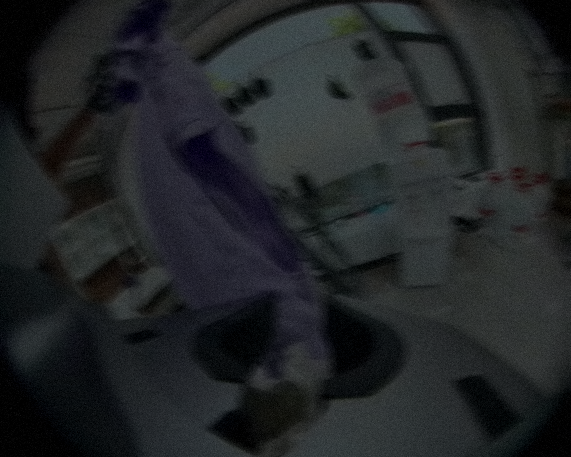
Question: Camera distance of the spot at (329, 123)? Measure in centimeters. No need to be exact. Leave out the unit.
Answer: 95

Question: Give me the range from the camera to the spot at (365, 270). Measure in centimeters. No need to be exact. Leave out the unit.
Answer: 107

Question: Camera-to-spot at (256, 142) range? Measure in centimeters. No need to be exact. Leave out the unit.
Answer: 114

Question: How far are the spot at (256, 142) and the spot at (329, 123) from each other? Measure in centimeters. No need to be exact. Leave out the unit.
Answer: 65

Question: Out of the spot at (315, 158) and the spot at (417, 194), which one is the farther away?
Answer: spot at (315, 158)

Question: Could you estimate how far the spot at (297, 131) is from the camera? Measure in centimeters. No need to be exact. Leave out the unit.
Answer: 103

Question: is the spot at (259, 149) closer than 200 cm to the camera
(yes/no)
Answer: Yes.

